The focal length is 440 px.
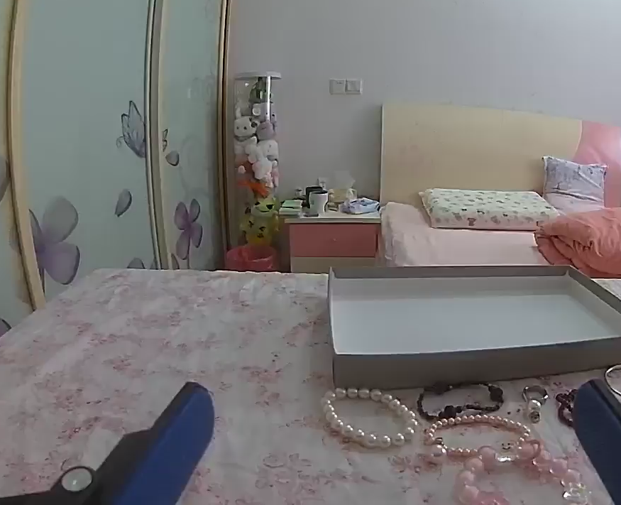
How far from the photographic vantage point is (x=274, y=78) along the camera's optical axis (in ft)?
7.044

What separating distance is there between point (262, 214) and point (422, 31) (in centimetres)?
132.5

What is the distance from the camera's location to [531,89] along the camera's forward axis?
2151 mm

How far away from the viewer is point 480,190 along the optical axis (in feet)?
7.304

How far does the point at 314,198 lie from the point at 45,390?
194.1 cm

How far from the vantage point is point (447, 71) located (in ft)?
7.160

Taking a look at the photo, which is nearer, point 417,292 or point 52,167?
point 417,292

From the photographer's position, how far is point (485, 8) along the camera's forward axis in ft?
6.710

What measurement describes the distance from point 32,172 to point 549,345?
1109mm

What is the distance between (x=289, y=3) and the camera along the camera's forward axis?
2.158 meters

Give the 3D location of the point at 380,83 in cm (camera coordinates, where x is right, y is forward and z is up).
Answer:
(35.3, 224.5, 92.8)

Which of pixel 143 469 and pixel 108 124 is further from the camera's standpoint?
pixel 108 124

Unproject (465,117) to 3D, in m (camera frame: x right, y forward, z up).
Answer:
(0.823, 2.189, 0.746)

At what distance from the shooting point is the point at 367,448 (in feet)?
0.903

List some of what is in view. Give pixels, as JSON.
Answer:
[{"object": "white pearl bracelet", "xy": [370, 417]}]

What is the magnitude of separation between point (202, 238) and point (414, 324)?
182.9 cm

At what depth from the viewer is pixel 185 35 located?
1.721m

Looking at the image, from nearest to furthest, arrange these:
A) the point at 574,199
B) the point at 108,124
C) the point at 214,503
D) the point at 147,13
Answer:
the point at 214,503 < the point at 108,124 < the point at 147,13 < the point at 574,199
